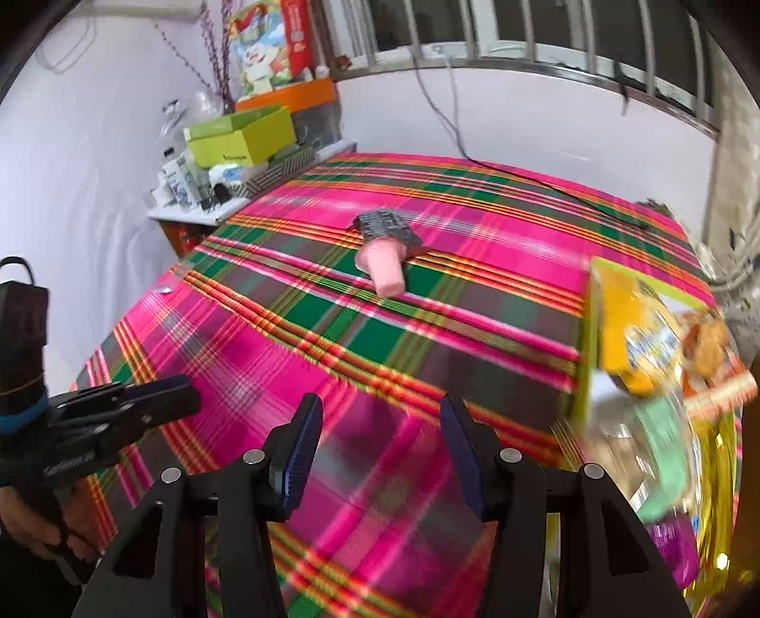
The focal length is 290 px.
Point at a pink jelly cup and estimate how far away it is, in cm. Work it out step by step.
Pixel: (381, 258)
Edges: (379, 296), (381, 237)
Apparent size = √((381 - 379)² + (296 - 237)²) = 59 px
Physical size ≈ 5.3 cm
Distance from the camera = focal length × physical size / apparent size = 290 × 5.3 / 59 = 26.1 cm
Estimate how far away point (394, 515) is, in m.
0.141
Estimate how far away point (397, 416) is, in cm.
18.3
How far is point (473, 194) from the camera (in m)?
0.377
